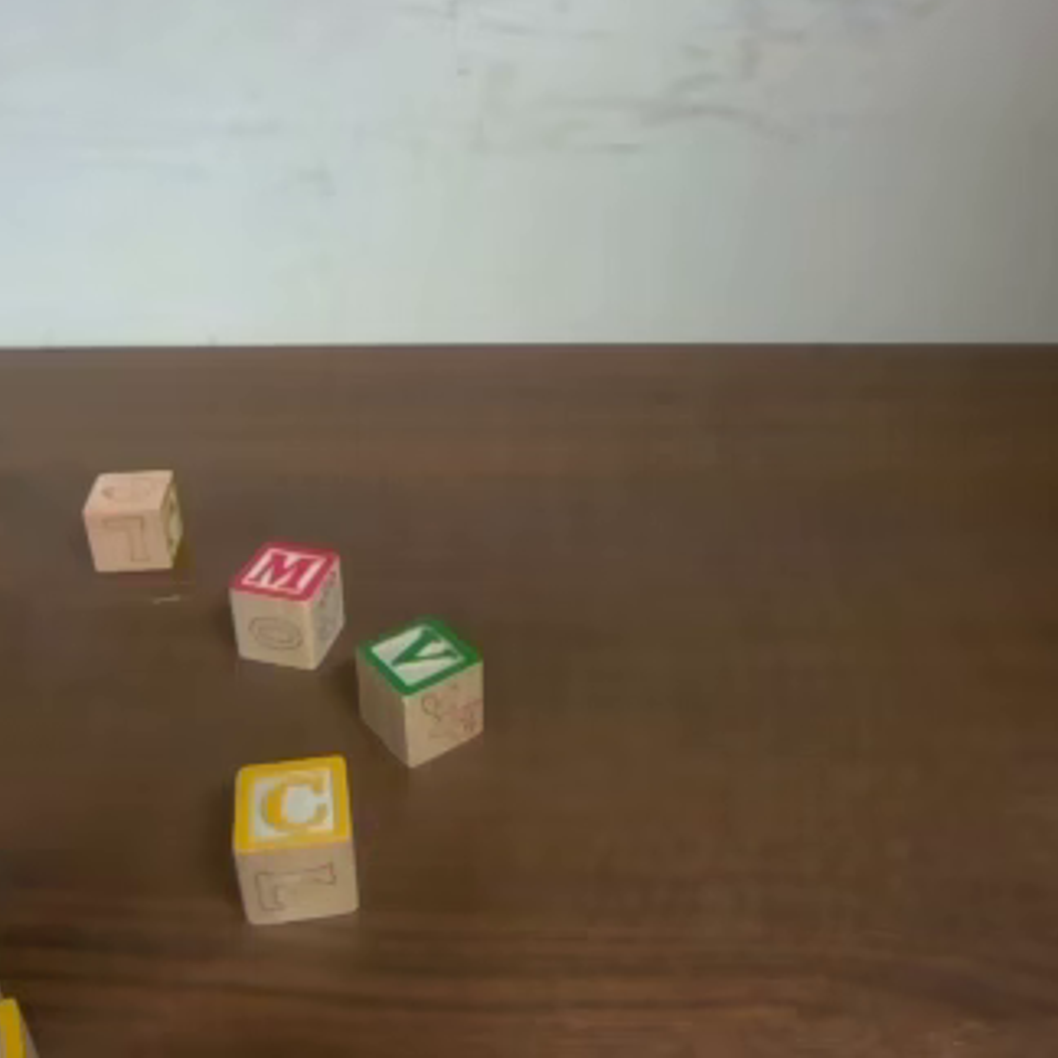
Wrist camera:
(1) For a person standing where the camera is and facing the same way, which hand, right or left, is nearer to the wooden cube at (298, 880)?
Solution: left
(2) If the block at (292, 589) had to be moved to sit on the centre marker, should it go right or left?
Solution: right
